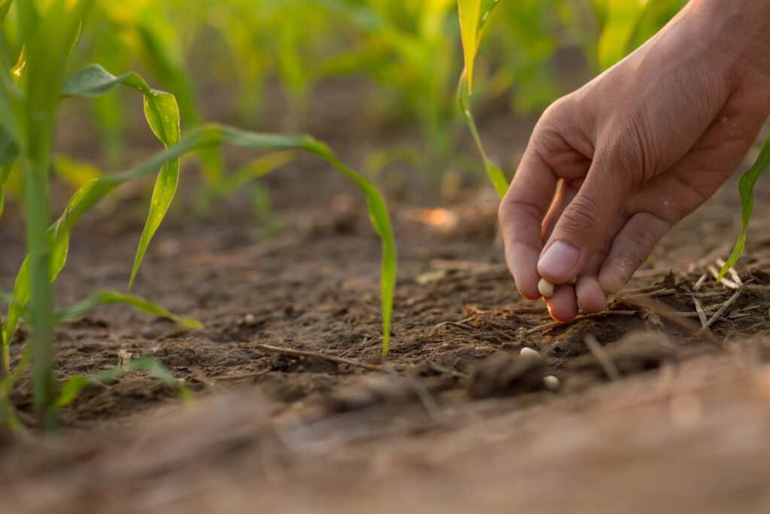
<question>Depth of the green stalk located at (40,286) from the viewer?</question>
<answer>roughly 52.5 cm</answer>
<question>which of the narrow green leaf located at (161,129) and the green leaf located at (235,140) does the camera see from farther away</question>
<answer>the narrow green leaf</answer>
